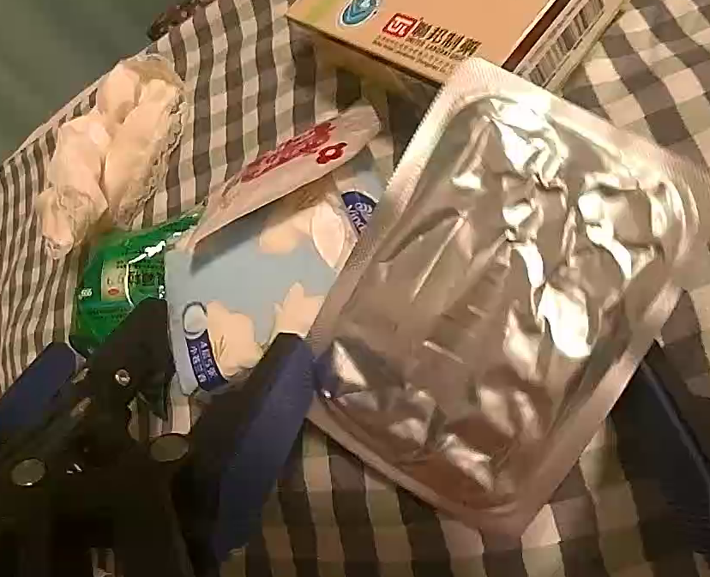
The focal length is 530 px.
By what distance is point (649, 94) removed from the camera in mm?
116

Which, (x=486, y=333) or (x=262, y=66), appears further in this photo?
(x=262, y=66)

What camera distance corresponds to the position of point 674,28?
0.12 meters

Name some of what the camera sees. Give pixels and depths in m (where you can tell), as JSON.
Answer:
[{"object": "green packet", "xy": [124, 272]}, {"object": "red-and-white sachet", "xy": [297, 161]}, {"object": "silver foil pouch", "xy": [512, 280], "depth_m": 0.102}, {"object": "blue-and-white tissue pack", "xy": [261, 280]}]

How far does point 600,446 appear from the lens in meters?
0.10

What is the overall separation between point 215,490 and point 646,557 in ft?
0.27

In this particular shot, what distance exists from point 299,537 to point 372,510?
0.02 meters

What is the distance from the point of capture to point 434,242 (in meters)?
0.11

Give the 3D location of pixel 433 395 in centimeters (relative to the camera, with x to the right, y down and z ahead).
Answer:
(1.6, 2.3, 11.0)

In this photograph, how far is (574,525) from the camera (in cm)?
9.6

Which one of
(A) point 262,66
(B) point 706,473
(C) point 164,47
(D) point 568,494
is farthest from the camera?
(C) point 164,47

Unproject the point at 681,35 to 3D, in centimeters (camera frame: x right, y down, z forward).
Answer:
(9.1, -7.1, 11.6)

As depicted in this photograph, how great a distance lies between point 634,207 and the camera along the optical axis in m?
0.09

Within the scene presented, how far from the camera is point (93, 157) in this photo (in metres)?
0.21

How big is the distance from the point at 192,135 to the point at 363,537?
176mm

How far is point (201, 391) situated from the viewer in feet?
0.50

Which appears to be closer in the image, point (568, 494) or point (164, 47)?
point (568, 494)

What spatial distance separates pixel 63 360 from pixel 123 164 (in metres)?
0.10
